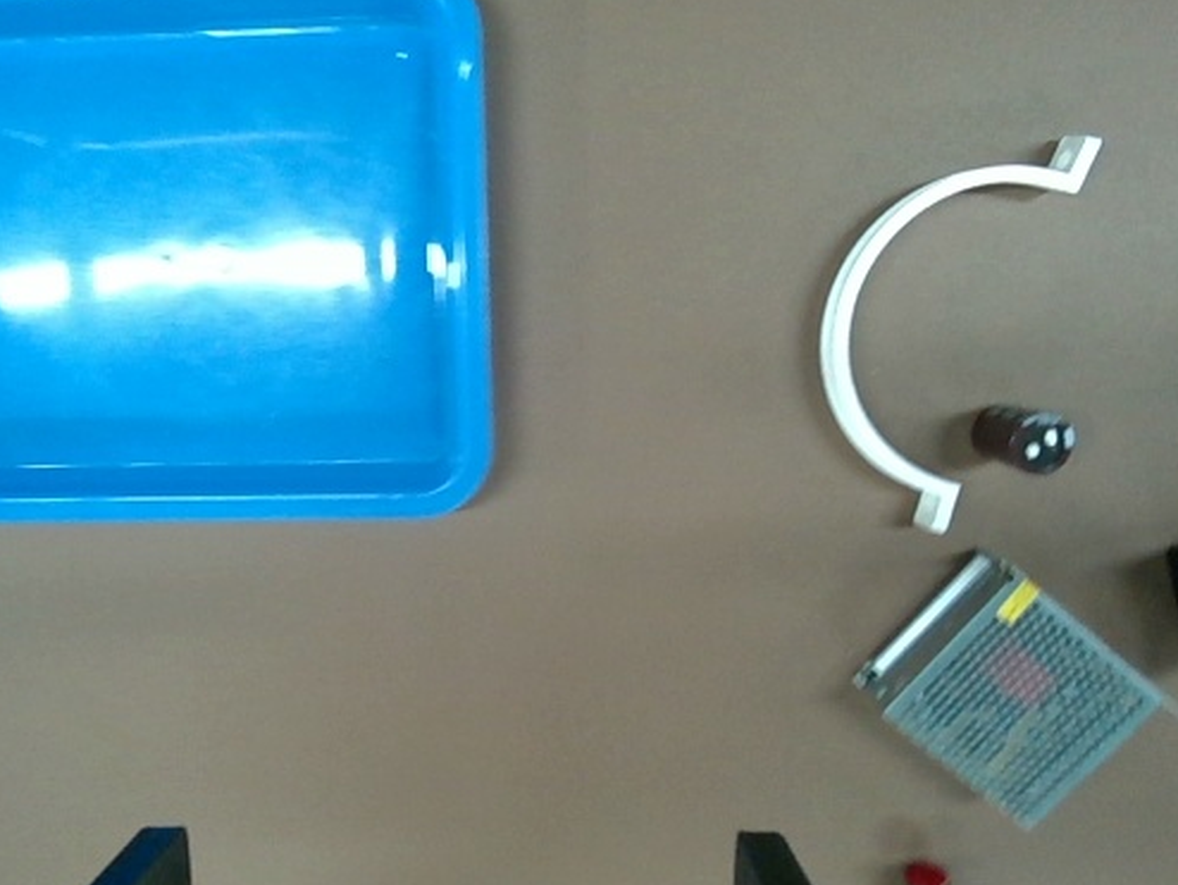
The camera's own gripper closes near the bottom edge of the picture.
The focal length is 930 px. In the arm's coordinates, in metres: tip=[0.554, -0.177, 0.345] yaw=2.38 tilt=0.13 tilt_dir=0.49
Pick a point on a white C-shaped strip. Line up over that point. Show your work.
White C-shaped strip: at (1071, 163)
Going straight down, the gripper lands at: (526, 516)
Offset right in the picture ≈ 0.260 m
Offset up in the picture ≈ 0.169 m
Picture right, in the arm's axes = (cos(yaw), sin(yaw)) = (cos(2.38), sin(2.38)) = (-0.724, 0.690)
Picture up, in the arm's axes = (-sin(yaw), cos(yaw)) = (-0.690, -0.724)
Move = offset right * picture right + offset up * picture up = 0.260 * (-0.724, 0.690) + 0.169 * (-0.690, -0.724) = (-0.305, 0.057) m
Target = tip + move = (0.554, -0.177) + (-0.305, 0.057) = (0.249, -0.120) m
Distance to move = sqrt((-0.305)^2 + 0.057^2) = 0.310 m
Lined up before moving (within 0.02 m)? 0.310 >= 0.02, so no
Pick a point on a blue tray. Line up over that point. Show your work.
Blue tray: at (149, 211)
Going straight down, the gripper lands at: (526, 516)
Offset right in the picture ≈ -0.190 m
Offset up in the picture ≈ 0.163 m
Picture right, in the arm's axes = (cos(yaw), sin(yaw)) = (cos(2.38), sin(2.38)) = (-0.724, 0.690)
Picture up, in the arm's axes = (-sin(yaw), cos(yaw)) = (-0.690, -0.724)
Move = offset right * picture right + offset up * picture up = -0.190 * (-0.724, 0.690) + 0.163 * (-0.690, -0.724) = (0.025, -0.249) m
Target = tip + move = (0.554, -0.177) + (0.025, -0.249) = (0.579, -0.426) m
Distance to move = sqrt(0.025^2 + (-0.249)^2) = 0.250 m
Lined up before moving (within 0.02 m)? 0.250 >= 0.02, so no
